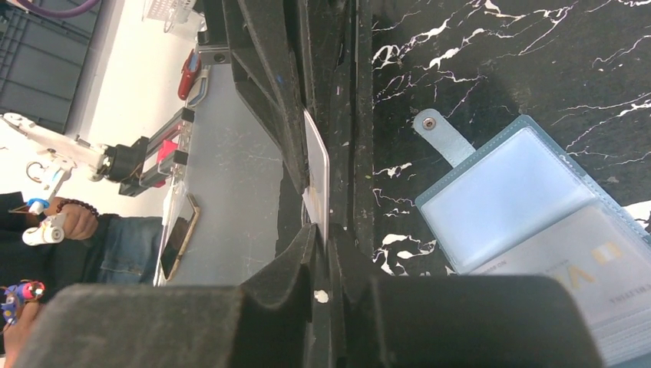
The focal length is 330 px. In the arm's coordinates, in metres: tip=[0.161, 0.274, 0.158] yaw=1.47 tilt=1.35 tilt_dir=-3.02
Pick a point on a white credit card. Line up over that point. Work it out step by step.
White credit card: at (317, 192)
Where the gripper would land: (456, 263)
Gap right in the picture ~ 0.012 m, ignoring height (the point only appears left of the landing spot because of the viewpoint)
Gap up in the picture ~ 0.011 m
Picture right, in the arm's axes = (cos(yaw), sin(yaw)) = (cos(1.47), sin(1.47)) = (0.101, 0.995)
Picture up, in the arm's axes = (-sin(yaw), cos(yaw)) = (-0.995, 0.101)
Move = gap right * picture right + gap up * picture up = 0.012 * (0.101, 0.995) + 0.011 * (-0.995, 0.101) = (-0.010, 0.013) m
Target = tip + move = (0.161, 0.274) + (-0.010, 0.013) = (0.151, 0.287) m
Distance to move = sqrt((-0.010)**2 + 0.013**2) = 0.016 m
Lined up before moving (within 0.02 m)? 0.016 < 0.02, so yes
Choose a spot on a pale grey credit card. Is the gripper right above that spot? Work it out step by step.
Pale grey credit card: at (584, 252)
Where the gripper would land: (456, 263)
Gap right in the picture ~ 0.077 m
Gap up in the picture ~ -0.005 m, ignoring height (the point only appears above the landing spot because of the viewpoint)
Picture right, in the arm's axes = (cos(yaw), sin(yaw)) = (cos(1.47), sin(1.47)) = (0.101, 0.995)
Picture up, in the arm's axes = (-sin(yaw), cos(yaw)) = (-0.995, 0.101)
Move = gap right * picture right + gap up * picture up = 0.077 * (0.101, 0.995) + (-0.005) * (-0.995, 0.101) = (0.013, 0.076) m
Target = tip + move = (0.161, 0.274) + (0.013, 0.076) = (0.174, 0.350) m
Distance to move = sqrt(0.013**2 + 0.076**2) = 0.077 m
Lined up (within 0.02 m)? 0.077 >= 0.02, so no
